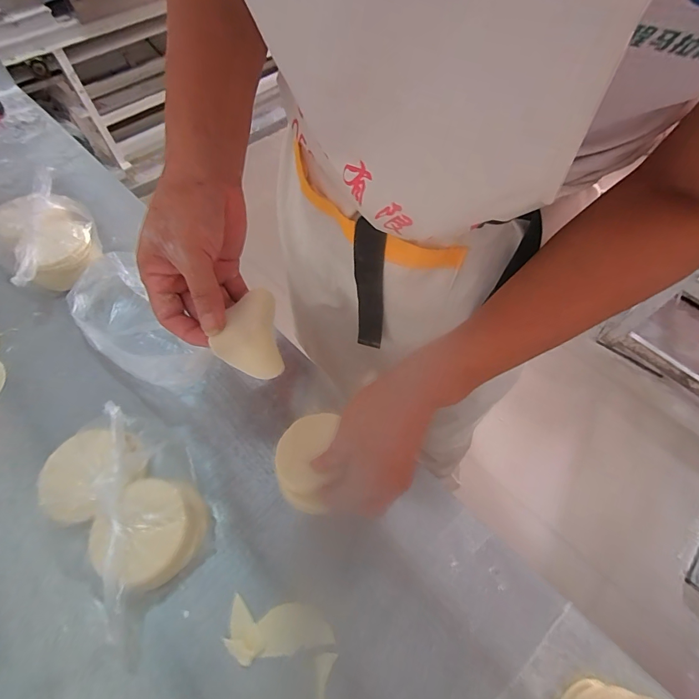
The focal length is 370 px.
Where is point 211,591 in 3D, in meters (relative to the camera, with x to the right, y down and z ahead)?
(-0.133, 0.233, 0.356)

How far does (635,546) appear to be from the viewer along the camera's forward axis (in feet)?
3.801

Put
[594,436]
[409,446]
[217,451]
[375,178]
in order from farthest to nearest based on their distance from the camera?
1. [594,436]
2. [217,451]
3. [409,446]
4. [375,178]

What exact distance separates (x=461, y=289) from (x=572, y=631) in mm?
343

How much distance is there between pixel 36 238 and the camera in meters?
0.514

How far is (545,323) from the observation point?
295 millimetres

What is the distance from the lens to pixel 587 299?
28.5 centimetres

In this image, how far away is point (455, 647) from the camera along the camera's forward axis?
338mm

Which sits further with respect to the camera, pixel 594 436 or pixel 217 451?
pixel 594 436

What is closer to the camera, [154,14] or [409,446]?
[409,446]

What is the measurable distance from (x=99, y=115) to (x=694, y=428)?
288.8cm

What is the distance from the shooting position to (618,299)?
277 millimetres

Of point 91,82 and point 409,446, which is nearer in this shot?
point 409,446

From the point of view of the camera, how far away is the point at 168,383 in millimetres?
400

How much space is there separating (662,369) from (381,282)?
1471 mm

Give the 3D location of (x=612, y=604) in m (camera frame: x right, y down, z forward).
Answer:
(0.745, 0.723, 1.045)

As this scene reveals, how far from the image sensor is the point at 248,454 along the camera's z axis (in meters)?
0.424

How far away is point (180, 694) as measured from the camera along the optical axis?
0.318 meters

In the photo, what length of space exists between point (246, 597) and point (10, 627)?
0.709ft

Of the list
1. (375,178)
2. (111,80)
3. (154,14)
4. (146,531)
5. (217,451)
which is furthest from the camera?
(111,80)

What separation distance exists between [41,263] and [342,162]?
1.554 ft

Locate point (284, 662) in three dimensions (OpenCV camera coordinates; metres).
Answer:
(-0.057, 0.276, 0.325)

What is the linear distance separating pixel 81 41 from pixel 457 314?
2055 mm
